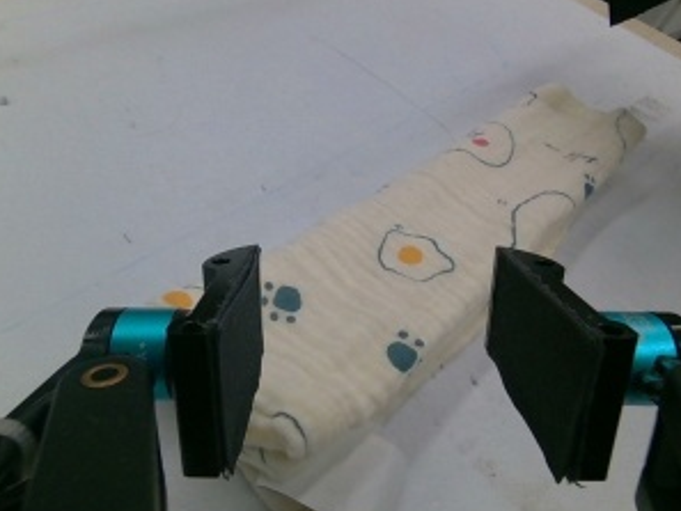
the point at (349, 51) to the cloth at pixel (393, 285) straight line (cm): 21
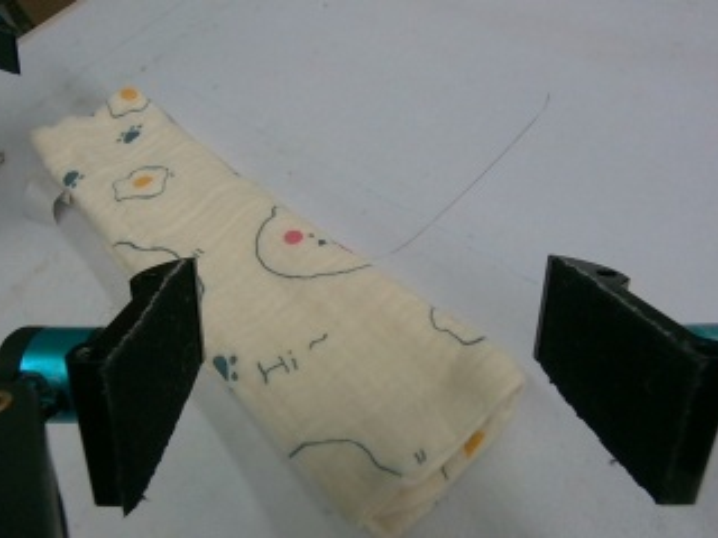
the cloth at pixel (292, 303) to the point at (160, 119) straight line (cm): 17
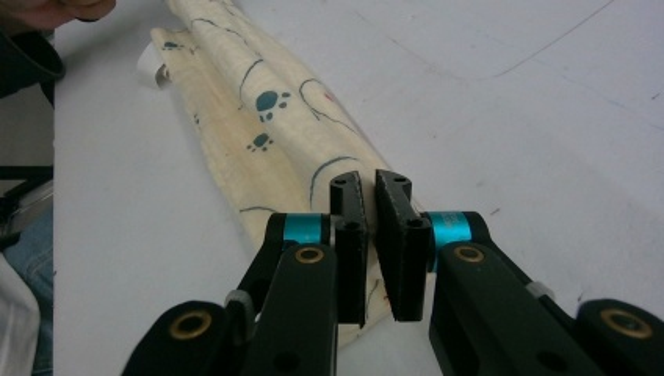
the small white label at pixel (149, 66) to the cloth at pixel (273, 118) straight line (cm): 18
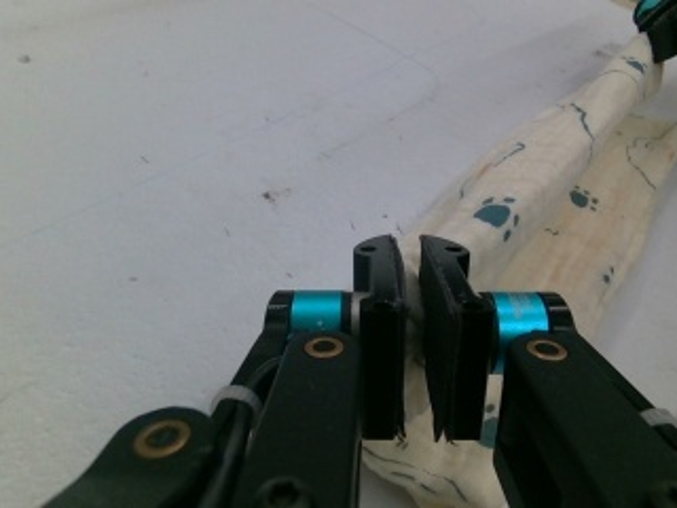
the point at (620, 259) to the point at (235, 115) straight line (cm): 20
